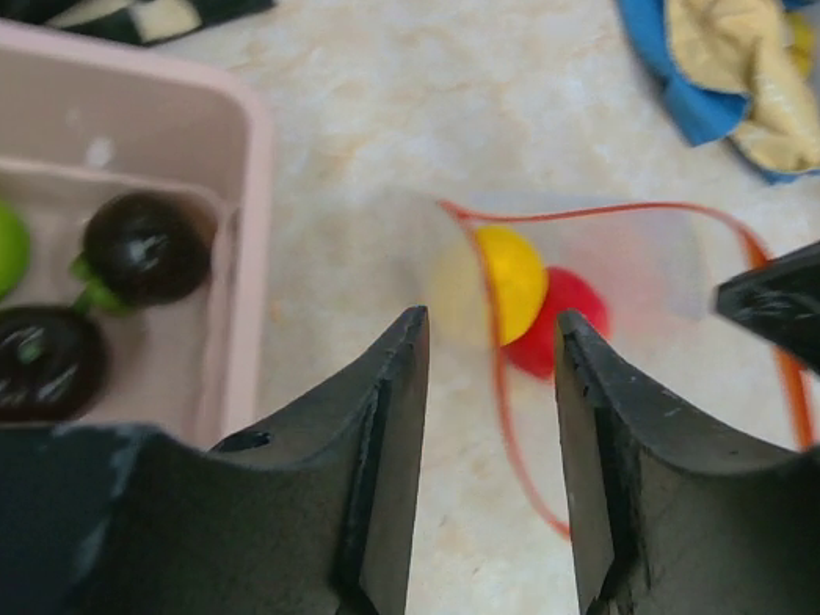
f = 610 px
For alignment with the pink plastic tub at pixel [85, 120], the direction of travel is left.
Ignoring sideways offset, the pink plastic tub at pixel [85, 120] is ahead of the fingertips along the approach axis by 15.4 centimeters.
